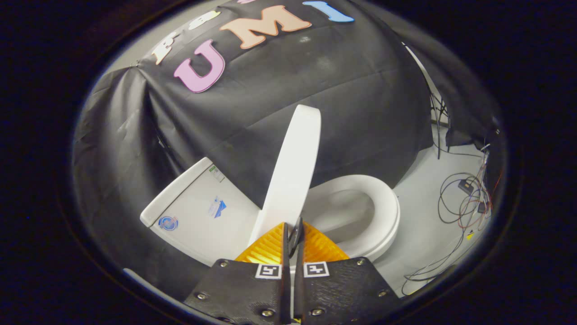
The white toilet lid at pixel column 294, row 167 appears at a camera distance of 13 centimeters.
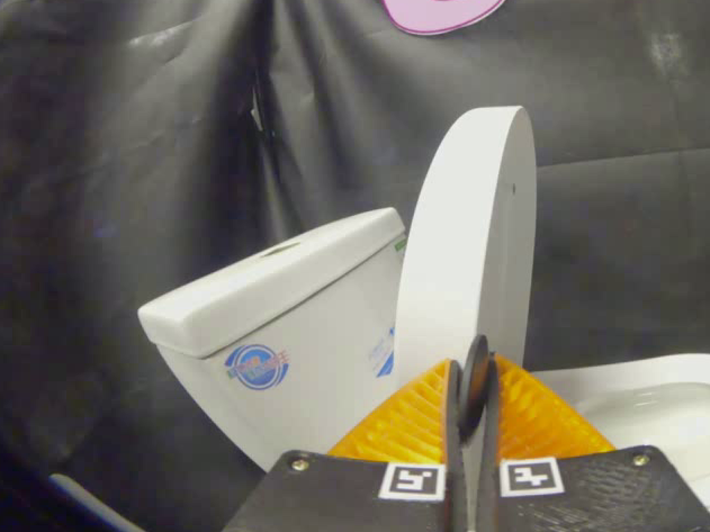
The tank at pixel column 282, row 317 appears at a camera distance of 28 centimeters.
